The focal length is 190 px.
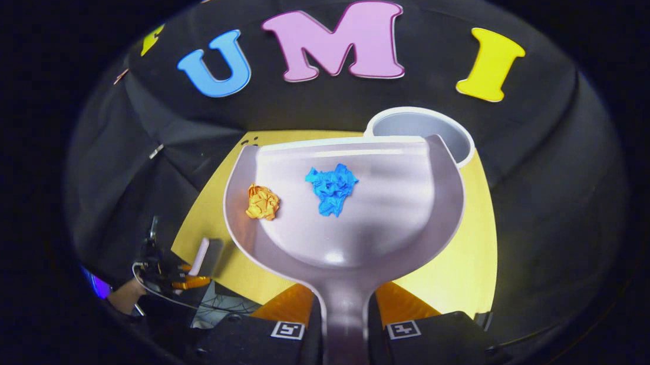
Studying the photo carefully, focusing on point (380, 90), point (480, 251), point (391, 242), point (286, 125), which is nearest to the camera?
point (391, 242)

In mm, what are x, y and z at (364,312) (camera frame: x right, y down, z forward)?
(20, 83, 80)

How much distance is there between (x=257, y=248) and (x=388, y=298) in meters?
0.105

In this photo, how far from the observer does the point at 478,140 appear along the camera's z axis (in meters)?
0.516

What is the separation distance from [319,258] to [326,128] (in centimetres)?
65.5

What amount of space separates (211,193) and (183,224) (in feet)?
0.699

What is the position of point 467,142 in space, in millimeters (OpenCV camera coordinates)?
(295, -104, 306)

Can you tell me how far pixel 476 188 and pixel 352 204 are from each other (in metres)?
0.547

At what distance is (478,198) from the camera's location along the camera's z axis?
1.448 feet

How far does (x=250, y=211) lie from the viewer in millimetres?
162

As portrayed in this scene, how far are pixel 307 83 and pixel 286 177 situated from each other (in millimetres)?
462

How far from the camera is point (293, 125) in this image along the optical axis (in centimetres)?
73.2

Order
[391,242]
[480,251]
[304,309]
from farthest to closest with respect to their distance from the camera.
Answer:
[480,251] → [391,242] → [304,309]

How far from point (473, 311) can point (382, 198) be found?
1.532 feet

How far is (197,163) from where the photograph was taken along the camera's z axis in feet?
2.906

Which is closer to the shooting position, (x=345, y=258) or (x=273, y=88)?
(x=345, y=258)

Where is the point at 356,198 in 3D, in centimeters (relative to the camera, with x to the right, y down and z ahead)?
(2.8, 1.6, 16.7)

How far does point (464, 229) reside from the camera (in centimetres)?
39.7

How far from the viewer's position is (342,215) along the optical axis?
0.162m

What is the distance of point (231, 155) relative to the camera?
2.597ft

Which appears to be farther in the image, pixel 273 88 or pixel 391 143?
pixel 273 88

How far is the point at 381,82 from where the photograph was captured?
0.440 meters

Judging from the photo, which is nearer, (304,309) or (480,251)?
(304,309)
